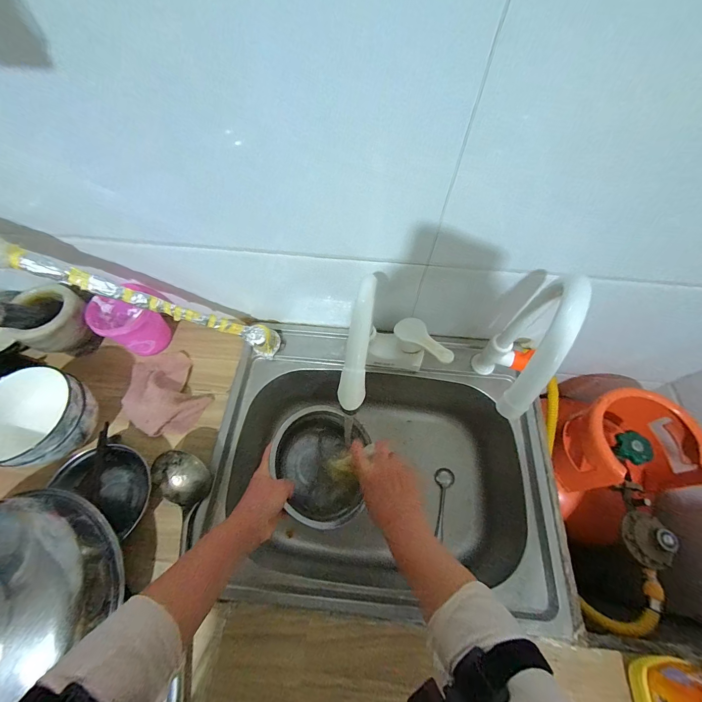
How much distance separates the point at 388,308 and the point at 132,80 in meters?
0.548

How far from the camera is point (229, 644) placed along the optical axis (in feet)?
1.316

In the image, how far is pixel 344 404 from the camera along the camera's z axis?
1.060 ft

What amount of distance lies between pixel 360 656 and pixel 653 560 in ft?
1.565

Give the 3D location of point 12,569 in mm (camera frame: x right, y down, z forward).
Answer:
(-373, 240, 355)

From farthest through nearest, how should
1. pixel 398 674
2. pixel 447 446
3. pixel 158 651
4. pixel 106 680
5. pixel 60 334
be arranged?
pixel 447 446 > pixel 60 334 > pixel 398 674 > pixel 158 651 > pixel 106 680

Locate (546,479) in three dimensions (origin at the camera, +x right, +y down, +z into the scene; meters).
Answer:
(0.294, 0.194, 0.484)

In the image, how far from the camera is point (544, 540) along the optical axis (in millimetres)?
454

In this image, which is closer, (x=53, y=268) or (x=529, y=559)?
(x=53, y=268)

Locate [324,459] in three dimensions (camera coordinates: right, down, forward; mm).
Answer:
(-42, 172, 509)

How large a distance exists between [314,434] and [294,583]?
198mm

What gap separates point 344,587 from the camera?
17.37 inches

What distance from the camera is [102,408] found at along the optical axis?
0.544 m

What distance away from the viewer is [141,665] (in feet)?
0.859

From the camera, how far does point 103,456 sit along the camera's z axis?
47.0cm

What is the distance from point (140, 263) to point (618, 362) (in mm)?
908

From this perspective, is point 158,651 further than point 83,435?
No

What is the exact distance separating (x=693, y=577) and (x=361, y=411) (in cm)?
69.1

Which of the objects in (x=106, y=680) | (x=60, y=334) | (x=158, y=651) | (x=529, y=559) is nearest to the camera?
(x=106, y=680)

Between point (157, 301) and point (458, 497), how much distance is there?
2.027 feet

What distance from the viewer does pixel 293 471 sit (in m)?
0.489

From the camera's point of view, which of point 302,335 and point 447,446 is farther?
point 447,446

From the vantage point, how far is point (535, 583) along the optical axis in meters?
0.435
